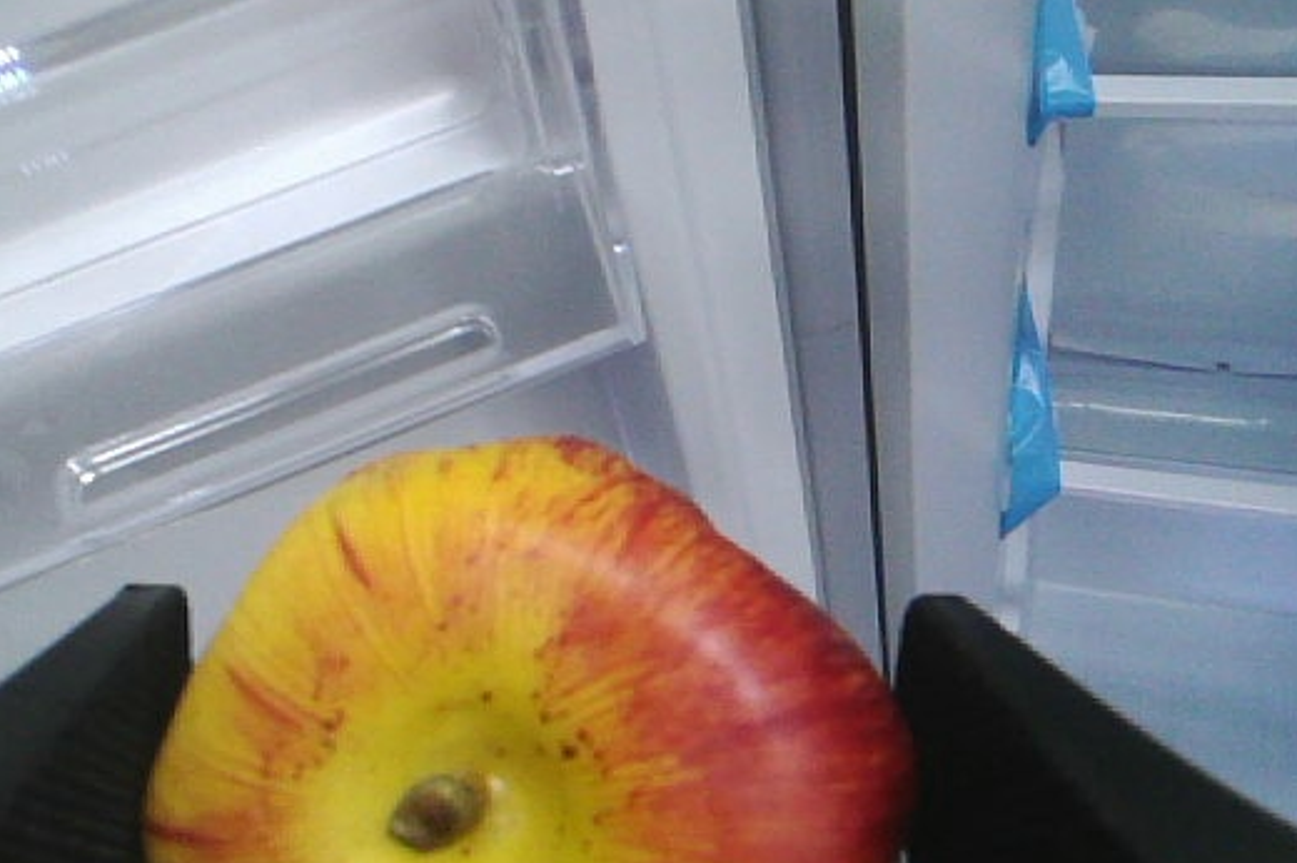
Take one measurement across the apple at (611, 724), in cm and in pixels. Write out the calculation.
Physical span ≈ 5.8 cm
Endpoints: (173, 724), (901, 724)
Span in pixels = 901 - 173 = 728 px
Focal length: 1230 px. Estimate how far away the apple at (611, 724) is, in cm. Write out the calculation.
Distance from the camera = focal length × physical span / span in pixels = 1230 × 5.8 / 728 = 9.8 cm
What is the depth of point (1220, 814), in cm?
8.1
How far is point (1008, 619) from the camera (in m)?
0.864
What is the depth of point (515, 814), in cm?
9.3
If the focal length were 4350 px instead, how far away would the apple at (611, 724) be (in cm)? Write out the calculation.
Distance from the camera = focal length × physical span / span in pixels = 4350 × 5.8 / 728 = 34.7 cm
